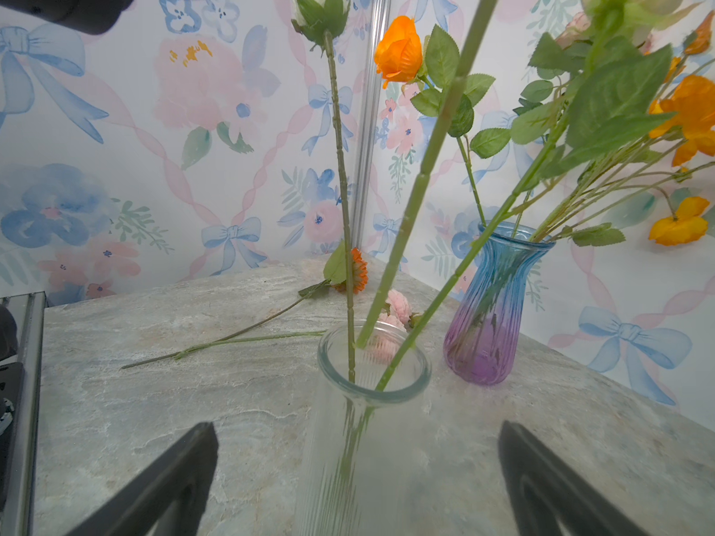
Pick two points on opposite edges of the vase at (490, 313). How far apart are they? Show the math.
Real size ≈ 23.7 cm
Edges: (468, 381), (521, 225)
Size in the image = √((521 − 468)² + (381 − 225)²) = 165 px
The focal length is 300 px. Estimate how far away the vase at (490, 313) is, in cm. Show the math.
Depth = focal length × real size ÷ size in the image = 300 × 23.7 ÷ 165 = 43.1 cm
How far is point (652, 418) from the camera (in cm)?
44.6
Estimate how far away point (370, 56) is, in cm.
80.6
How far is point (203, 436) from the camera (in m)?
0.09
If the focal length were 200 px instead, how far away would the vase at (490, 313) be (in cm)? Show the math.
Depth = focal length × real size ÷ size in the image = 200 × 23.7 ÷ 165 = 28.7 cm
